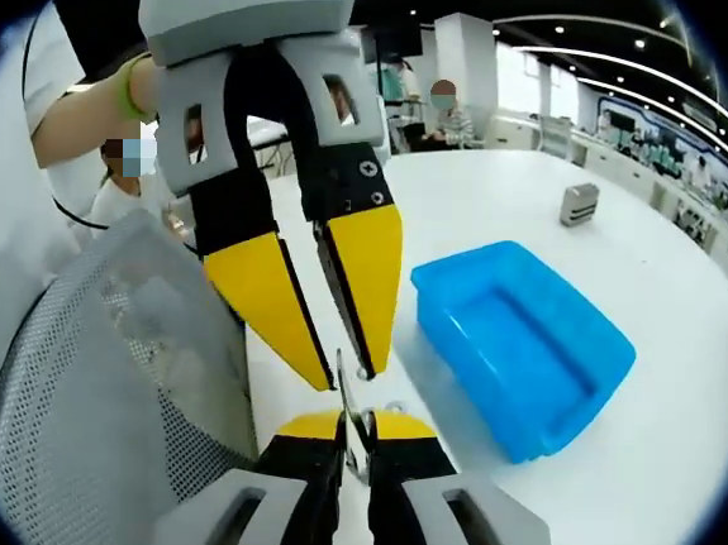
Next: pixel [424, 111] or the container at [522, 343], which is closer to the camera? the container at [522, 343]
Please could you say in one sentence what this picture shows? Two yellow-tipped grippers come together around a thin metallic item above a white table, between a grey mesh container and an empty blue bin, in a busy indoor workspace.
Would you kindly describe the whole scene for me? Two grippers with yellow tips meet over a white table, with a thin metallic object between them. An empty blue plastic bin sits to the right, a grey mesh container stands to the left, and a small grey object rests further back on the table. Behind them is a bright indoor workspace with several people, white furniture and a dark ceiling with lights.
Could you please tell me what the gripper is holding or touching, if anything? A thin, shiny metallic object
